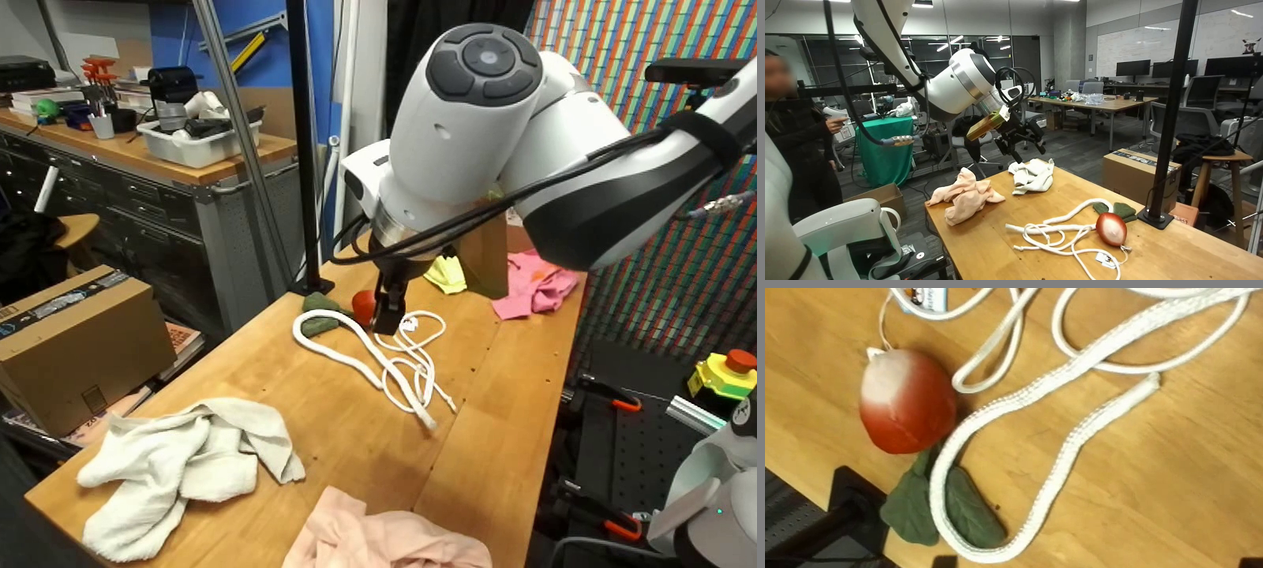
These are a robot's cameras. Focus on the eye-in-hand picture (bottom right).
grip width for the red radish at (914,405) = 7.4cm
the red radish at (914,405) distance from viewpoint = 37.7cm
